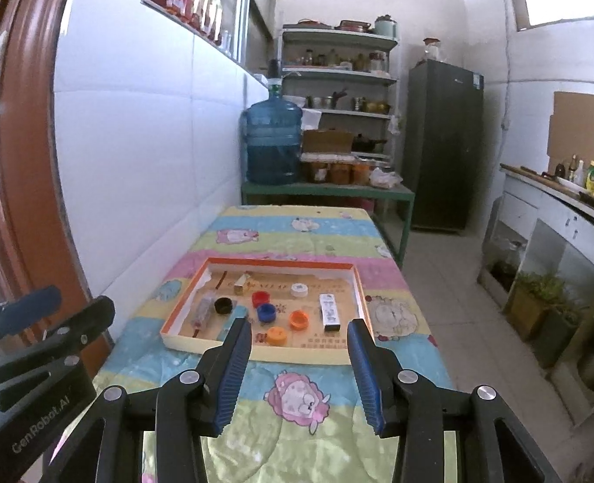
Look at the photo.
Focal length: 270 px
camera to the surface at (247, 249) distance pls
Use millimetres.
641 millimetres
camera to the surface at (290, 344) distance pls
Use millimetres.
365 millimetres
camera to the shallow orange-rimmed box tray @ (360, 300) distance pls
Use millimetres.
431 millimetres
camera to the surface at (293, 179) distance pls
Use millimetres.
1226 millimetres
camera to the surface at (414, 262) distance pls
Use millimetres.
1665 millimetres
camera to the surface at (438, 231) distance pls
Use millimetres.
2168 millimetres
